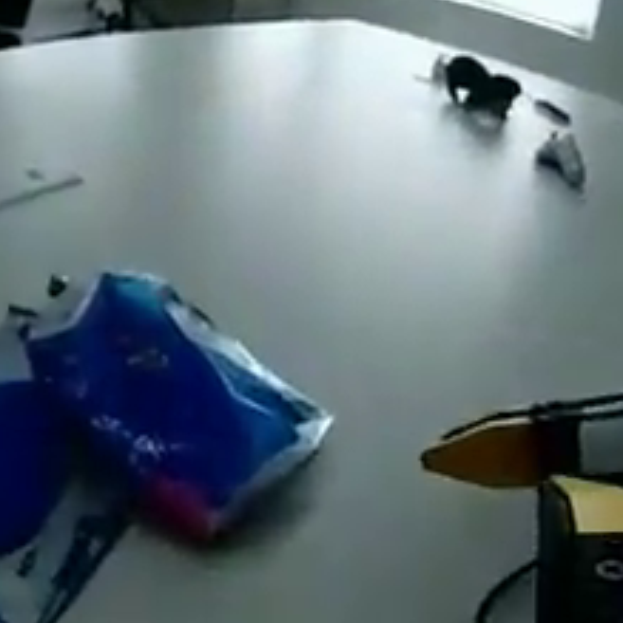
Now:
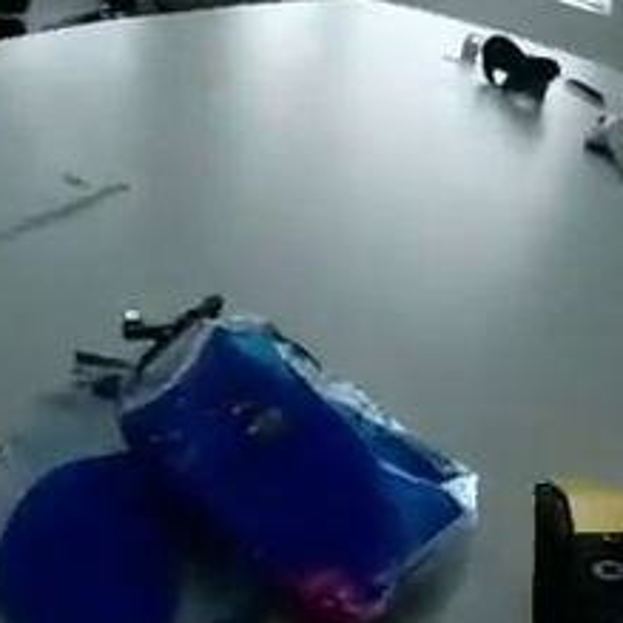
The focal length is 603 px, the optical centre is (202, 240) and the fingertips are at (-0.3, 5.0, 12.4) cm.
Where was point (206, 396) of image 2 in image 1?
[97, 333]
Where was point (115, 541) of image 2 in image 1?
[13, 446]
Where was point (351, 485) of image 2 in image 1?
[213, 415]
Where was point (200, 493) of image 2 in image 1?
[88, 415]
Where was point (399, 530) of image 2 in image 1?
[250, 454]
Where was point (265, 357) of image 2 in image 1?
[150, 305]
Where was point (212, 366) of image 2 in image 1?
[104, 308]
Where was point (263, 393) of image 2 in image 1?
[145, 335]
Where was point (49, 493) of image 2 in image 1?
out of view
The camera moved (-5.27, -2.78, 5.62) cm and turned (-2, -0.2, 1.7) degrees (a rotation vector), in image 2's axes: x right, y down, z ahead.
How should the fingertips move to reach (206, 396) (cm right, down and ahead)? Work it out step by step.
In image 1: (97, 333)
Lens distortion: small
Corrected for the turn = (97, 333) rotated by (2, 0.2, -1.7) degrees = (102, 315)
Shift in x = 102 − 206 = -104 px
Pixels from centre = 102 − 202 = -100 px
Depth = (focal length × move right − pixels from centre × move ahead) / shift = (603 × (-5.27) − (-100) × 5.62) / (-104) = (-3177.81 − (-562)) / (-104) = -2615.81 / (-104) = 25.2 cm
Right of the camera ≈ 0.2 cm
Down from the camera ≈ 6.7 cm
From the fingertips = (right, down, depth) − fingertips = (0.2, 6.7, 25.2) − (-0.3, 5.0, 12.4) = (0.5, 1.7, 12.8) cm
If I closed now, would that point be between the fingertips? no
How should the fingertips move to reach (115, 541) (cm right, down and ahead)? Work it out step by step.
In image 1: (13, 446)
Lens distortion: too large to triangulate
Depth ≈ 21.9 cm
Right of the camera ≈ -3.5 cm
Down from the camera ≈ 12.1 cm
From the fingertips = (right, down, depth) − fingertips = (-3.5, 12.1, 21.9) − (-0.3, 5.0, 12.4) = (-3.2, 7.1, 9.5) cm
If I closed now, would that point be between the fingertips? no
